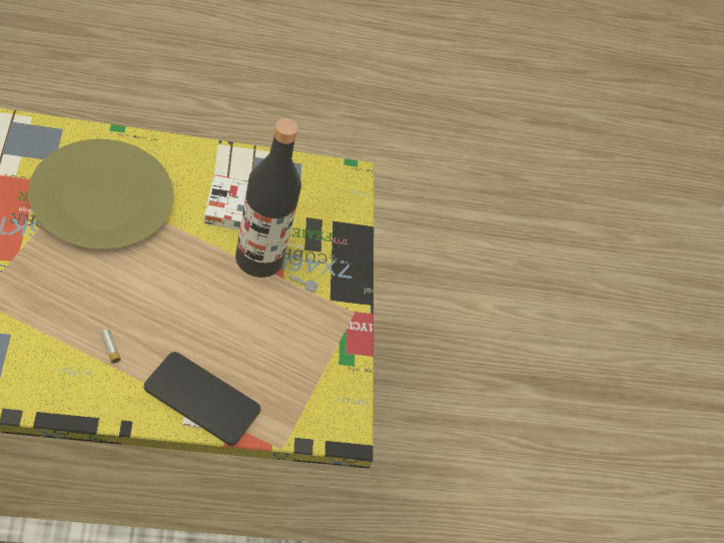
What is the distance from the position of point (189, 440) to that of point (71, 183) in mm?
476

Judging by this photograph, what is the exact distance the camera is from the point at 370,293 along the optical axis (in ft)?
5.117

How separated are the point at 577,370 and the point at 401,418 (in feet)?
1.589

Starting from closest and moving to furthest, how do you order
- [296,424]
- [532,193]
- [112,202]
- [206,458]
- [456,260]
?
[296,424] < [112,202] < [206,458] < [456,260] < [532,193]

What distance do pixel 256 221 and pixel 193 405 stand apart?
276 millimetres

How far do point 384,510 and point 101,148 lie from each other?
997 mm

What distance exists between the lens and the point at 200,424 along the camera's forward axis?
1363 mm

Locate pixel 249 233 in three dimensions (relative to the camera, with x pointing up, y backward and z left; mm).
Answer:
(55, -1456, 165)

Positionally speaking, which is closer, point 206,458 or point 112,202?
point 112,202

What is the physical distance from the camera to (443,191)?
2.677 m

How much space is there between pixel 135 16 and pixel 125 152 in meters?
1.358

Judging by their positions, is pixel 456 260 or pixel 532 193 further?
pixel 532 193

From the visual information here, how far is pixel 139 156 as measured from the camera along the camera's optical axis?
160.0 cm

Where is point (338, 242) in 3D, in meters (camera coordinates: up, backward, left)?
(0.046, -1.604, 0.037)

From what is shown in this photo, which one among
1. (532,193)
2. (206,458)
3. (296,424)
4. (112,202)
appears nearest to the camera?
(296,424)

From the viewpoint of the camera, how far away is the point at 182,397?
138.0 centimetres

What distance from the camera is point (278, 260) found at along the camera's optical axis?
151.7 centimetres

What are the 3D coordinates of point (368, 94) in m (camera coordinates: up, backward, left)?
(0.507, -2.833, -0.017)

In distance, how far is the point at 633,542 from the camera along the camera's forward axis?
219.3 centimetres

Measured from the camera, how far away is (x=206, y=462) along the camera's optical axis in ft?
6.872

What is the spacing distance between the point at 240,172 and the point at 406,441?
84.8 centimetres

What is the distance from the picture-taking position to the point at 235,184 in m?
1.596
